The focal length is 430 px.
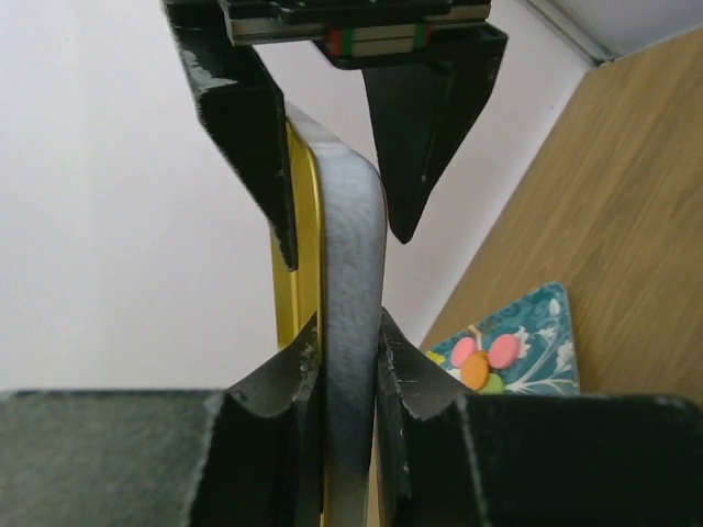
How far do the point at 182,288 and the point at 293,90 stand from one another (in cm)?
34.9

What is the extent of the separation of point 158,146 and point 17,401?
0.668m

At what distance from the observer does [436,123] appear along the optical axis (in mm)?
186

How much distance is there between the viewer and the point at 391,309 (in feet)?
2.438

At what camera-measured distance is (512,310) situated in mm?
515

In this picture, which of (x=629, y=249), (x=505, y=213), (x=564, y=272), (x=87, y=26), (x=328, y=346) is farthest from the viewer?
(x=505, y=213)

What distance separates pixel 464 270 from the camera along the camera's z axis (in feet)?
2.501

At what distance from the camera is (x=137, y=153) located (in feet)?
2.019

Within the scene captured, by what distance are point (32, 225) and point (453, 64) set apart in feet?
2.129

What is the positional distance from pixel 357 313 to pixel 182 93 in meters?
0.632

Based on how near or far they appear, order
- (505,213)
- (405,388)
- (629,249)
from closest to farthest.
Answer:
(405,388)
(629,249)
(505,213)

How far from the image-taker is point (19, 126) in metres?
0.574

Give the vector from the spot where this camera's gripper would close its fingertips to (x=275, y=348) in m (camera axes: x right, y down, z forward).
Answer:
(-0.130, 0.117, 0.558)

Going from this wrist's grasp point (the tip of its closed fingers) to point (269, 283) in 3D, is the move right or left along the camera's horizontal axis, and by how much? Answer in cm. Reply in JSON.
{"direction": "left", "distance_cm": 13.6}

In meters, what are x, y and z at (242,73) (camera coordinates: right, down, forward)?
(-0.038, -0.066, 0.145)

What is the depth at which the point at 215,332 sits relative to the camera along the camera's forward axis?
2.238 feet

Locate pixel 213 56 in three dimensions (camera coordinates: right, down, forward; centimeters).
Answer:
(-4.8, -7.2, 14.5)

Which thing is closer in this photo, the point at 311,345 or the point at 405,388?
the point at 405,388

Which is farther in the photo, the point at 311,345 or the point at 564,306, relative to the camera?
the point at 564,306

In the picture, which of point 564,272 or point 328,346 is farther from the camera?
point 564,272

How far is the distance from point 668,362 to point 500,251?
14.35 inches

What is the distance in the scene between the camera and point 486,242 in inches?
28.99

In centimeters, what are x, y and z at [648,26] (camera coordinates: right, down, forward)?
(43.3, -35.5, 62.8)

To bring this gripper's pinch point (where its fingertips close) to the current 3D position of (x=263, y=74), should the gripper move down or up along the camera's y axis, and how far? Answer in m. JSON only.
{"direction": "up", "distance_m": 0.084}

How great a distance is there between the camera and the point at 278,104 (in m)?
0.150

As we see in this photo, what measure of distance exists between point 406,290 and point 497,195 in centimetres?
23.2

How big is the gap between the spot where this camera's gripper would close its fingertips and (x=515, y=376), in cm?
36.7
